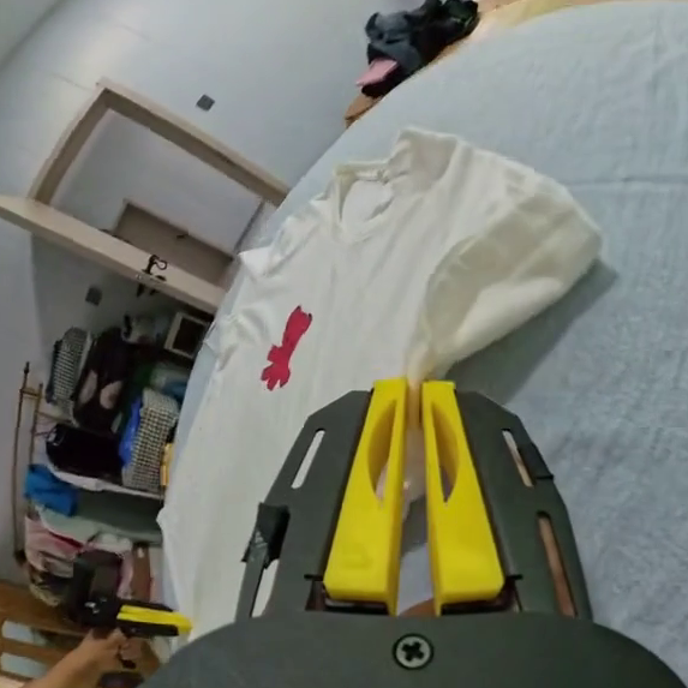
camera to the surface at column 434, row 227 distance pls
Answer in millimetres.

From the viewpoint of this photo, the surface at column 434, row 227 is 269 millimetres away.

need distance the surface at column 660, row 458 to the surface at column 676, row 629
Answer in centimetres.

From the surface at column 660, row 458 to the surface at column 676, row 629 it is 7.6 centimetres.

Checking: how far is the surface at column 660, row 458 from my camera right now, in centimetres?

Seen from the camera, the surface at column 660, row 458 lies at a depth of 8.9 centimetres.

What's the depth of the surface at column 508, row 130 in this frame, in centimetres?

The camera is separated from the surface at column 508, row 130 by 25.7 centimetres.

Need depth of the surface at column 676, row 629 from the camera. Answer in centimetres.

Measured from the camera, the surface at column 676, row 629 is 5.1 centimetres away.

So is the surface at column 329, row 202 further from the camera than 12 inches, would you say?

yes

